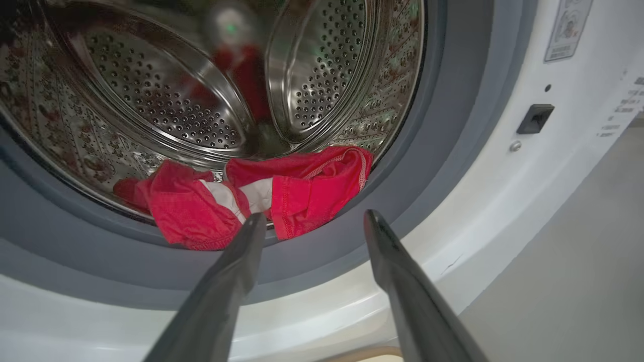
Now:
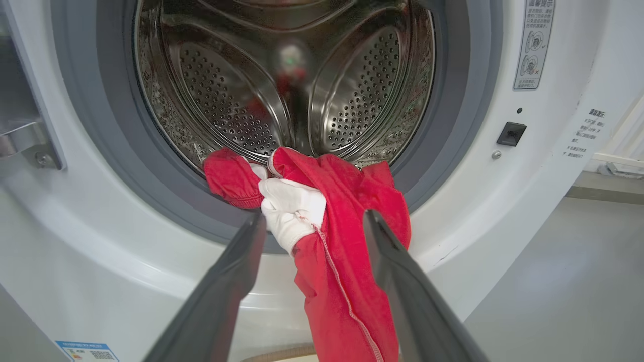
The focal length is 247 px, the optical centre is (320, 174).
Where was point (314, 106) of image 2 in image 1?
[272, 84]
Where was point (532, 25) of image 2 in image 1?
out of view
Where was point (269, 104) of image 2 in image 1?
[216, 88]
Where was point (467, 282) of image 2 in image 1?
[472, 270]
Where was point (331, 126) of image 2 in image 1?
[296, 103]
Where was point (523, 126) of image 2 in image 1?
[550, 108]
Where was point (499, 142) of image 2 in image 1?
[520, 130]
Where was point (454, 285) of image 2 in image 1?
[458, 276]
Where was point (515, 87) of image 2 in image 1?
[546, 59]
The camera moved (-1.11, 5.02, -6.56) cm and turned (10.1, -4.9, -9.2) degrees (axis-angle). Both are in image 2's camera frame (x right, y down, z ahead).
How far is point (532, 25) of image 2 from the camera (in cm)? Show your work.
In image 1: out of view, so can't triangulate
Depth by eye ≈ 16.6 cm
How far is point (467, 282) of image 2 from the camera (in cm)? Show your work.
In image 1: (472, 270)
Lens distortion: small
With the camera's turn undone = (472, 270) rotated by (-10.1, 4.9, 9.2) degrees = (497, 362)
Parallax in y = 362 - 282 = 80 px
Pixels from centre = 362 - 174 = 188 px
Depth = (focal length * move down - pixels from centre * move ahead) / parallax = (247 * 5.02 - 188 * (-6.56)) / 80 = (1239.94 - (-1233.28)) / 80 = 2473.22 / 80 = 30.9 cm
